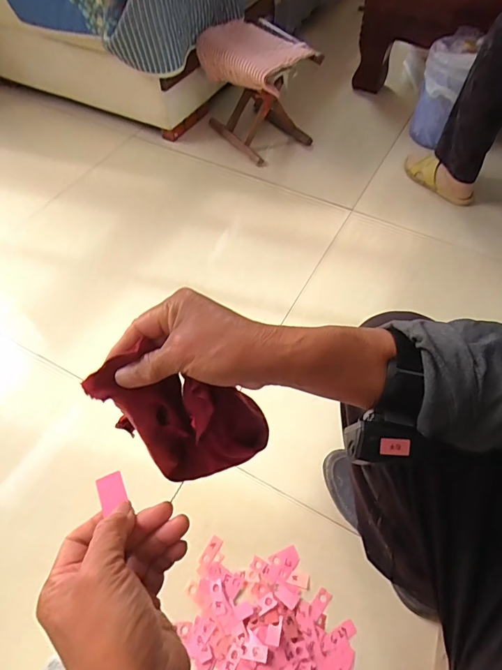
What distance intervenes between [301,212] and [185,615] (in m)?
0.948

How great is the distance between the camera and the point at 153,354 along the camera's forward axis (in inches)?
12.93

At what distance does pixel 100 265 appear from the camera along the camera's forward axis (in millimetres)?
1103

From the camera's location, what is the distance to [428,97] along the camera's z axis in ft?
4.066

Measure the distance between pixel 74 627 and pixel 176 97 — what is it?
140.6cm

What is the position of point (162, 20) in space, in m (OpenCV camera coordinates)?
(-0.235, -0.838, 1.099)

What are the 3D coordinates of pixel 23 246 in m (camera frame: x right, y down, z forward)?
(-0.610, -0.236, 1.105)

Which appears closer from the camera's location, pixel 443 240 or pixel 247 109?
pixel 443 240

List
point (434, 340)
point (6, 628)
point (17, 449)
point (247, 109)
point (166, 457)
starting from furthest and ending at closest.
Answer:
point (247, 109) → point (17, 449) → point (6, 628) → point (166, 457) → point (434, 340)

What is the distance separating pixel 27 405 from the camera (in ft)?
2.871

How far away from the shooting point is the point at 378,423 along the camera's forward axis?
1.061ft

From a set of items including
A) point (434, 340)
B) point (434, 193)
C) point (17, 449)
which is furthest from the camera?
point (434, 193)

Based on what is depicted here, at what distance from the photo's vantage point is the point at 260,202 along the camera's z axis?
117.3 cm

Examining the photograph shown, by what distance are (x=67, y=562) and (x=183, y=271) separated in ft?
2.737

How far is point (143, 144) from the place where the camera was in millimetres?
1387

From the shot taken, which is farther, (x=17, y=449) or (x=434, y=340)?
(x=17, y=449)

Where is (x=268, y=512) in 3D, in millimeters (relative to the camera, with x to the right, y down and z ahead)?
(33, 325, 756)

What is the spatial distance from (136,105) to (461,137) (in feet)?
3.198

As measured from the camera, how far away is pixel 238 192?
120.8 centimetres

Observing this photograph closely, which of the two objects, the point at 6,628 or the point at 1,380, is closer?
the point at 6,628

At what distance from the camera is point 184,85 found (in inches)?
50.90

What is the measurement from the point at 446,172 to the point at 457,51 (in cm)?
33.3

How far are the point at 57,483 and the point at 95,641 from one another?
686 millimetres
